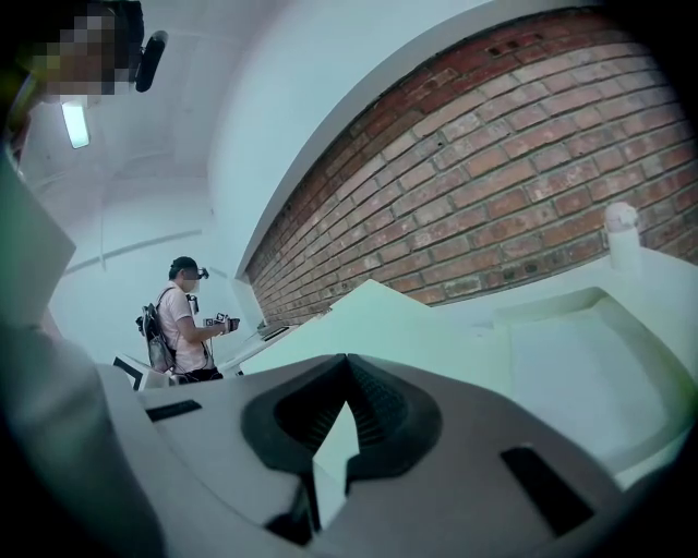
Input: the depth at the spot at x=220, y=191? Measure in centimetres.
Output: 125.1 centimetres
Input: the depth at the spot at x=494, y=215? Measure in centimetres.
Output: 32.3 centimetres
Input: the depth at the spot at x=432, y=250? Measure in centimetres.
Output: 45.4 centimetres
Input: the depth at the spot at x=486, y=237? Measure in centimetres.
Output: 34.9 centimetres
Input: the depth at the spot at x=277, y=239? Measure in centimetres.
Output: 101.1 centimetres
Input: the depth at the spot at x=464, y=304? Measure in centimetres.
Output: 40.6 centimetres
